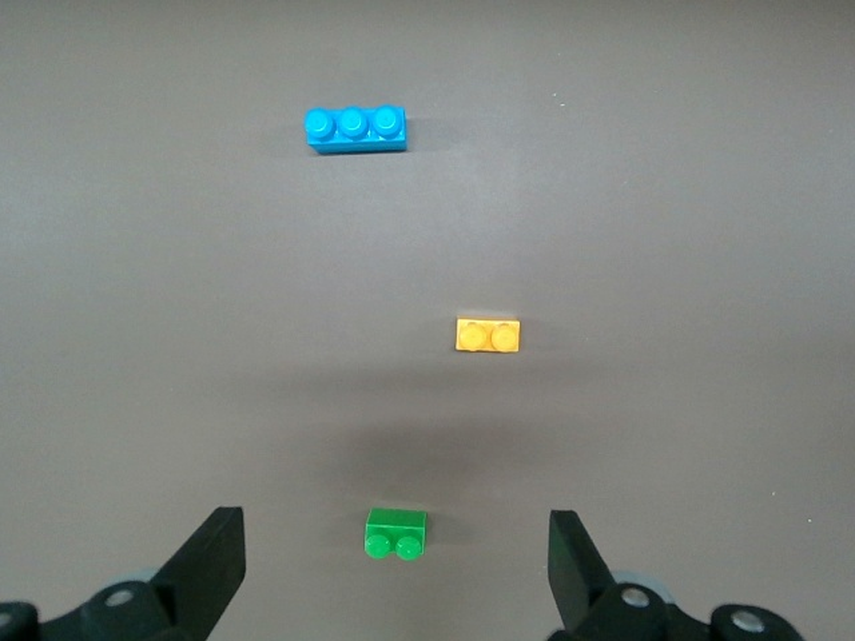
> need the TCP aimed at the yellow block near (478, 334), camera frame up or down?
Up
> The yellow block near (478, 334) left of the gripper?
Nope
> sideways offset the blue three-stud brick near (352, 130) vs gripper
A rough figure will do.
Left 65 mm
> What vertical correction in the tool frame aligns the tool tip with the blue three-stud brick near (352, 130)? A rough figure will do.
Up 217 mm
